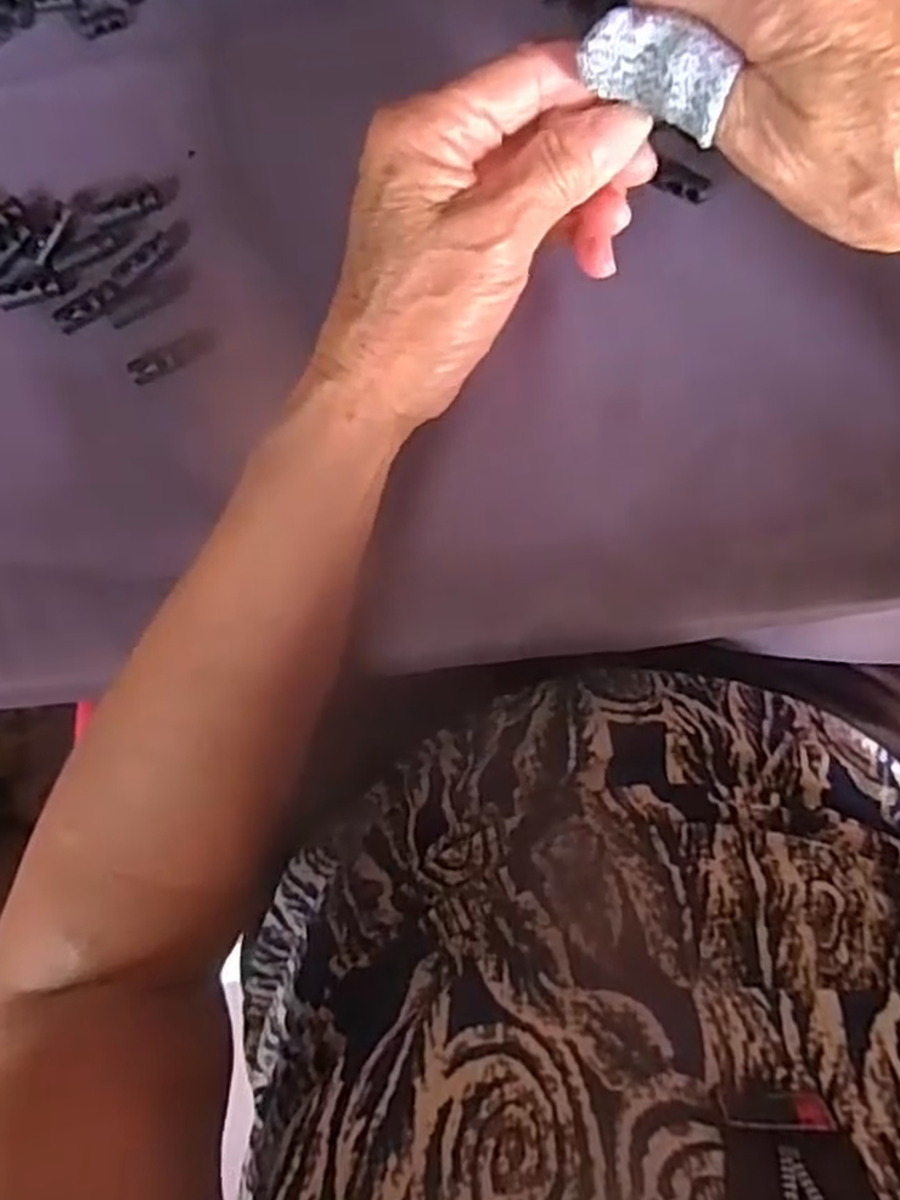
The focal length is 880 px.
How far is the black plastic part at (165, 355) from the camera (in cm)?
32.4
